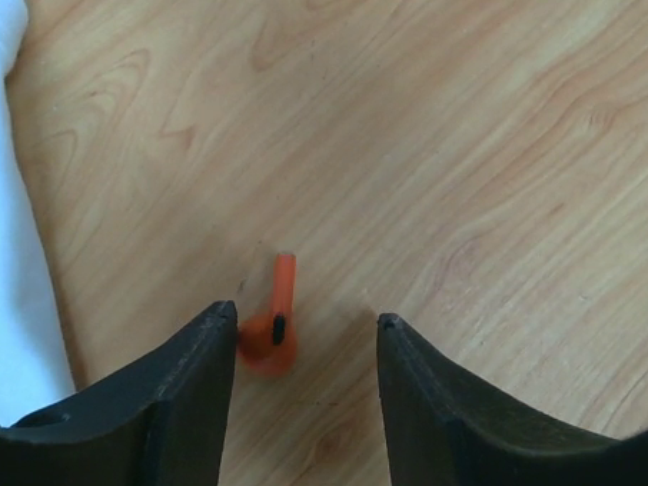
Prompt: How much distance separates the camera from the spot at pixel 265,20? (Unit: cm) Roughly is fine. Number only.
Response: 16

Prompt: Tell me how far into the scene the spot at pixel 560,406 sits, measured from the camera. (Unit: cm) Roughly is fine. Number only.
Response: 16

Prompt: Estimate how far the spot at pixel 265,20 lies from the spot at pixel 59,165 in the physical scene. (Unit: cm) Roughly is fine. Number only.
Response: 7

Prompt: How much distance separates the camera from the spot at pixel 185,432? (Unit: cm) Roughly is fine. Number only.
Response: 9

Prompt: What distance is the spot at pixel 59,165 from the camera at? (Unit: cm) Roughly is fine. Number only.
Response: 16

Prompt: Q: distance between the spot at pixel 560,406 and the spot at pixel 366,245? (Unit: cm) Roughly is fine. Number only.
Response: 7

Prompt: Straight-line distance, the spot at pixel 9,45 to the spot at pixel 185,432? (Unit: cm) Roughly is fine. Number only.
Response: 12

